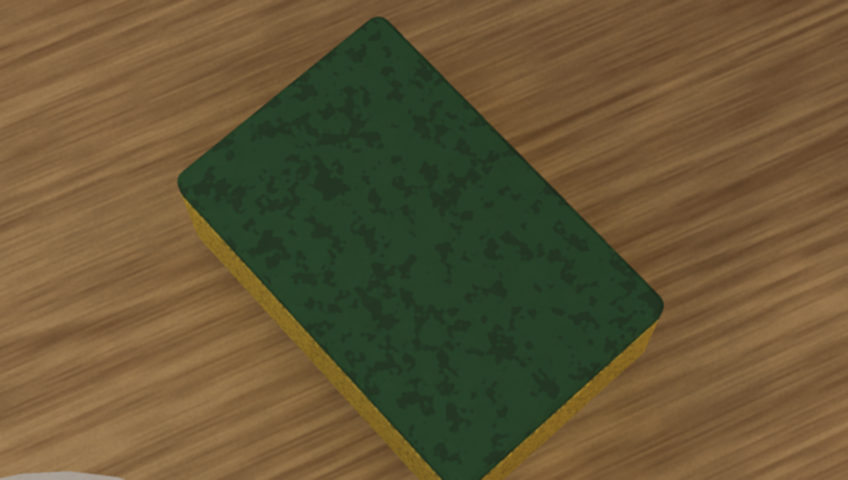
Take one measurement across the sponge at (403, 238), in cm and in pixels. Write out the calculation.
Actual size ≈ 9.5 cm
Edge pixels: (274, 96), (568, 420)
Size in pixels = √((568 - 274)² + (420 - 96)²) = 438 px
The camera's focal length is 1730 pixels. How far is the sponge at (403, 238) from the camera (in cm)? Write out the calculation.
Distance from the camera = focal length · actual size / size in pixels = 1730 · 9.5 / 438 = 37.5 cm
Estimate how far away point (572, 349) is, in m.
0.356
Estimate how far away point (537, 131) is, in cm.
40.9
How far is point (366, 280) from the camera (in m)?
0.361
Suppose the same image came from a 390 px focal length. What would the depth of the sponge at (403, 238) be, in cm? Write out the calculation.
Distance from the camera = focal length · actual size / size in pixels = 390 · 9.5 / 438 = 8.5 cm
